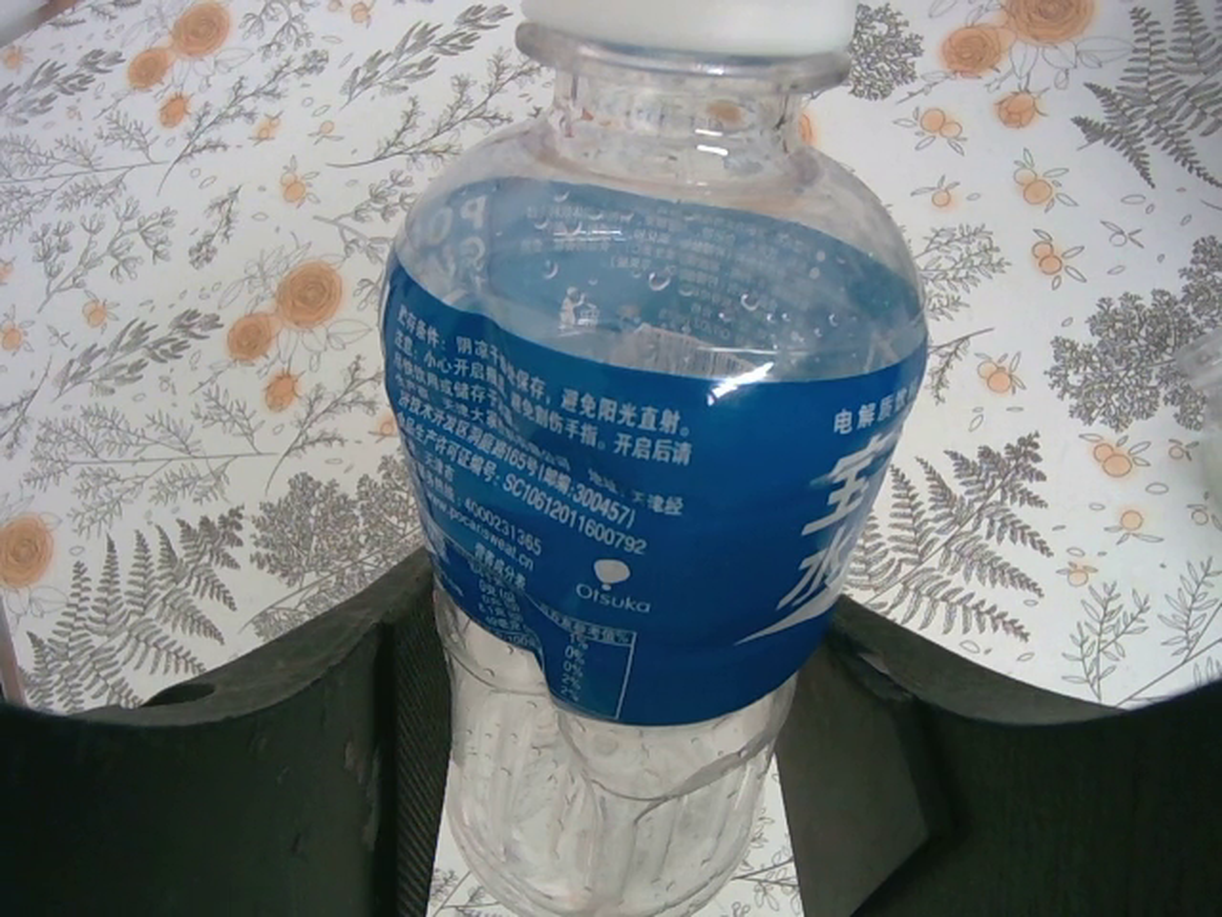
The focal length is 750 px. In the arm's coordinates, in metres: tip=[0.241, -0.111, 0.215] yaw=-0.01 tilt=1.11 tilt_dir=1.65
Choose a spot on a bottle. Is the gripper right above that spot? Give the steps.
Bottle: at (640, 478)
Spot straight below the gripper: (610, 554)
Error right in the picture ~ 0.017 m
Error up in the picture ~ -0.001 m
Picture right, in the arm's axes = (cos(yaw), sin(yaw)) = (cos(-0.01), sin(-0.01)) = (1.000, -0.010)
Picture up, in the arm's axes = (-sin(yaw), cos(yaw)) = (0.010, 1.000)
Move = error right * picture right + error up * picture up = 0.017 * (1.000, -0.010) + (-0.001) * (0.010, 1.000) = (0.017, -0.001) m
New position = tip + move = (0.241, -0.111) + (0.017, -0.001) = (0.258, -0.112) m
Distance to move = sqrt(0.017**2 + (-0.001)**2) = 0.017 m
Lined up (within 0.02 m)? 0.017 < 0.02, so yes
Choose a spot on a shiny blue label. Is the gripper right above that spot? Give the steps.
Shiny blue label: at (764, 440)
Spot straight below the gripper: (610, 554)
Error right in the picture ~ 0.029 m
Error up in the picture ~ 0.002 m
Picture right, in the arm's axes = (cos(yaw), sin(yaw)) = (cos(-0.01), sin(-0.01)) = (1.000, -0.010)
Picture up, in the arm's axes = (-sin(yaw), cos(yaw)) = (0.010, 1.000)
Move = error right * picture right + error up * picture up = 0.029 * (1.000, -0.010) + 0.002 * (0.010, 1.000) = (0.029, 0.002) m
New position = tip + move = (0.241, -0.111) + (0.029, 0.002) = (0.270, -0.109) m
Distance to move = sqrt(0.029**2 + 0.002**2) = 0.029 m
Lined up (within 0.02 m)? 0.029 >= 0.02, so no
